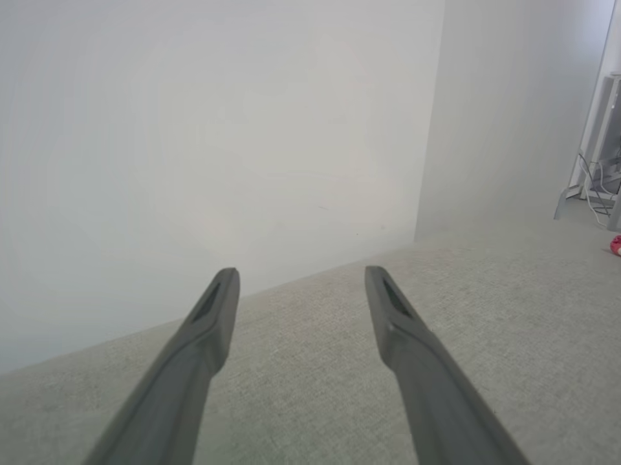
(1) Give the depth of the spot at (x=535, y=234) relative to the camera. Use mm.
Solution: 384 millimeters
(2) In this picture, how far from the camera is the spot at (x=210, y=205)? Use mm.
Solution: 391 millimeters
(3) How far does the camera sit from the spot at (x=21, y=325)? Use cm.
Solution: 31.6 centimeters
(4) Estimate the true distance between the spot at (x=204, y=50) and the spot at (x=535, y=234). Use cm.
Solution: 43.6 centimeters
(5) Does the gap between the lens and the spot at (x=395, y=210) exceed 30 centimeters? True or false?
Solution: true
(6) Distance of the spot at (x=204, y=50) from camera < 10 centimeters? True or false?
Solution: false
